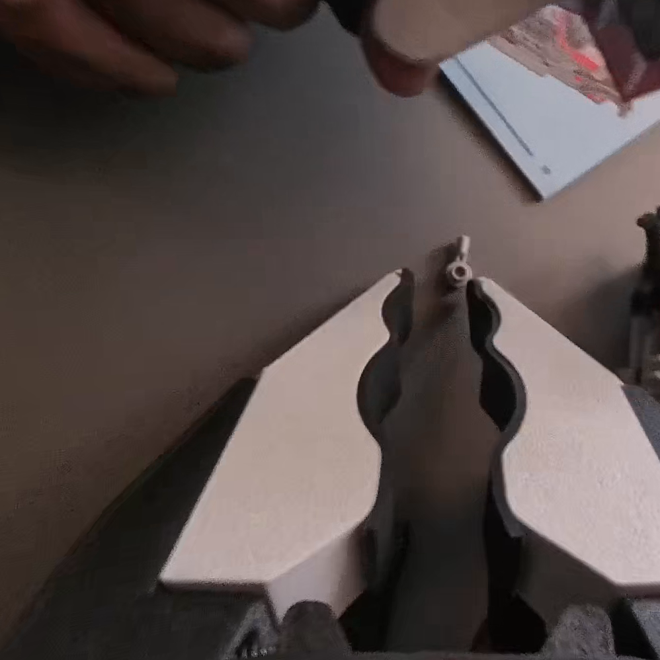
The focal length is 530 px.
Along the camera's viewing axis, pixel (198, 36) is 0.13 meters out.
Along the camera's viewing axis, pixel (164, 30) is 0.13 meters out.
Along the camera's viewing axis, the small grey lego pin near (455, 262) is 0.15 meters out.
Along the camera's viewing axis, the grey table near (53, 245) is 0.16 meters out.
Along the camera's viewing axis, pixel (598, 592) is 0.06 meters out.
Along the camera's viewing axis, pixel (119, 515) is 0.08 meters out.
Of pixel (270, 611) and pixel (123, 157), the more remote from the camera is pixel (123, 157).
